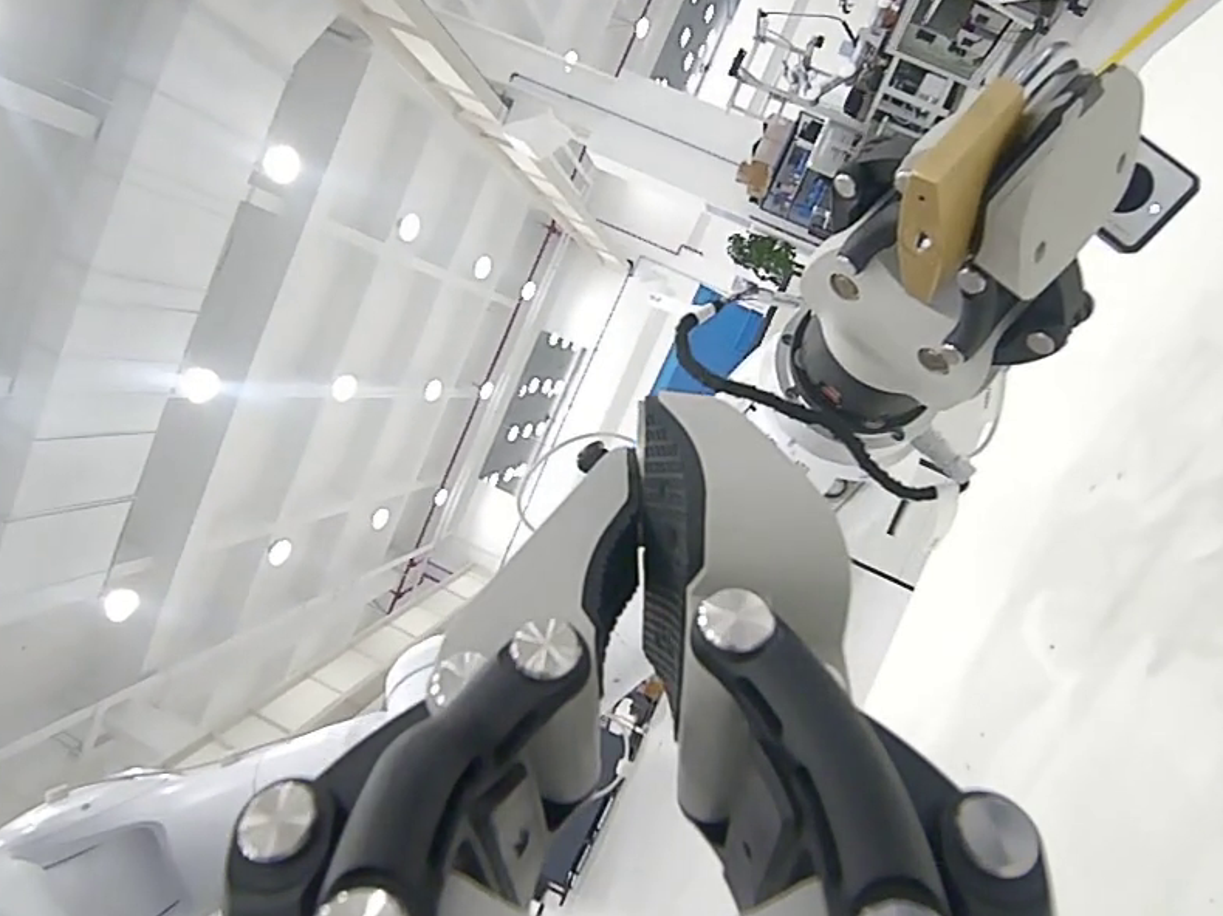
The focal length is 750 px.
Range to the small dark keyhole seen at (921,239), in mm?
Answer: 180 millimeters.
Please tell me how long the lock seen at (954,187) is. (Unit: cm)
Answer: 4.7 centimeters.
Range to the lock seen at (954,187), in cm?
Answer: 16.6 centimeters.
